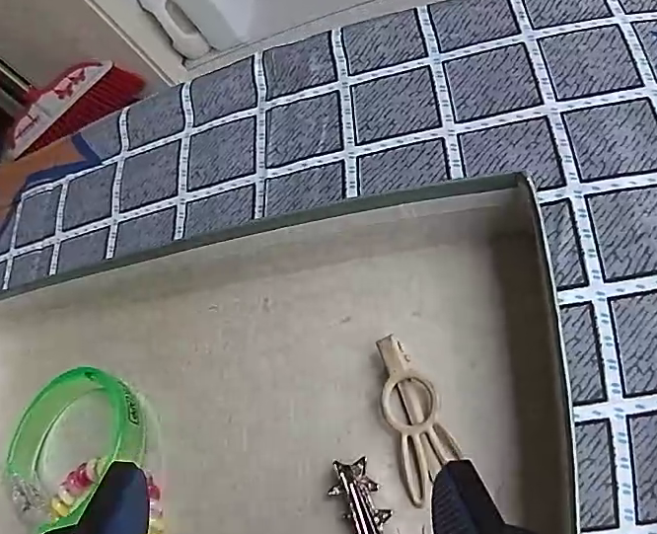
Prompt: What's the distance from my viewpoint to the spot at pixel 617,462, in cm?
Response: 16.2 cm.

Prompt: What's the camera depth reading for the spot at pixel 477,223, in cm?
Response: 20.0 cm.

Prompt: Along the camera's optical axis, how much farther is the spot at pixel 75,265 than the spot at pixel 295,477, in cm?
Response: 9.9 cm.

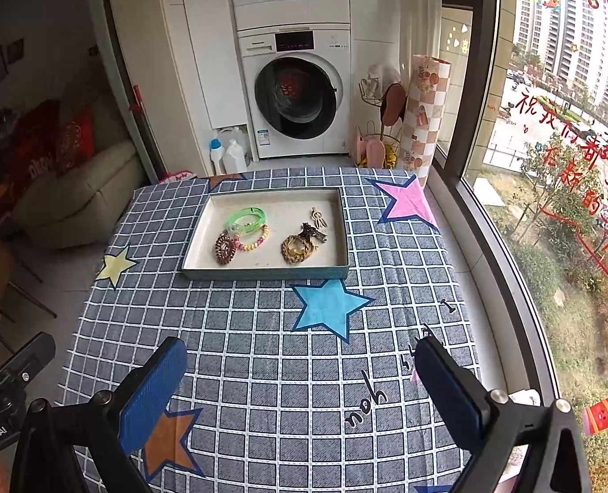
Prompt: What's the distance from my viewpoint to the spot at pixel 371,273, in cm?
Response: 45.2 cm.

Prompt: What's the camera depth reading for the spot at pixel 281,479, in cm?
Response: 25.0 cm.

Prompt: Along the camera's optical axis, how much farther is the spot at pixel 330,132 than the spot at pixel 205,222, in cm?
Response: 100.3 cm.

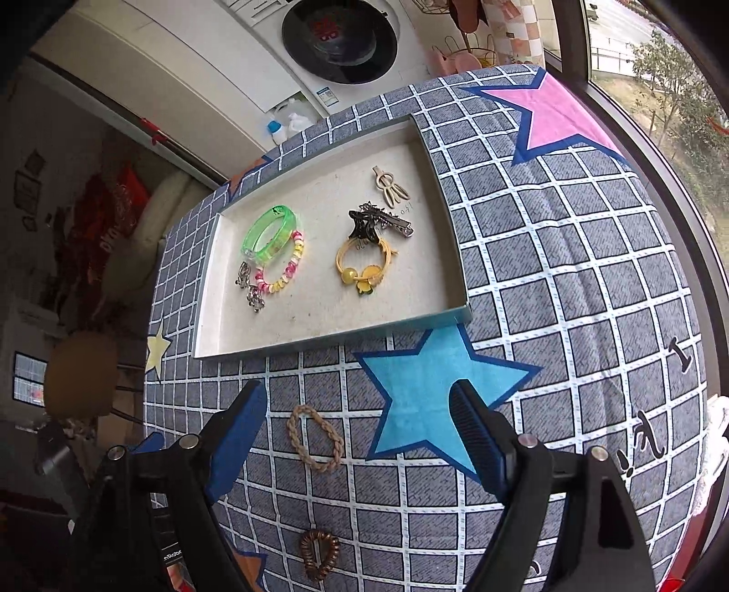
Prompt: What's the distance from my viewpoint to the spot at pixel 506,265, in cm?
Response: 18.3 cm.

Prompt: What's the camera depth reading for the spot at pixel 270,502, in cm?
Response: 21.8 cm.

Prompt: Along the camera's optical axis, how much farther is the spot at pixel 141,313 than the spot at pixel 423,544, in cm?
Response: 131.0 cm.

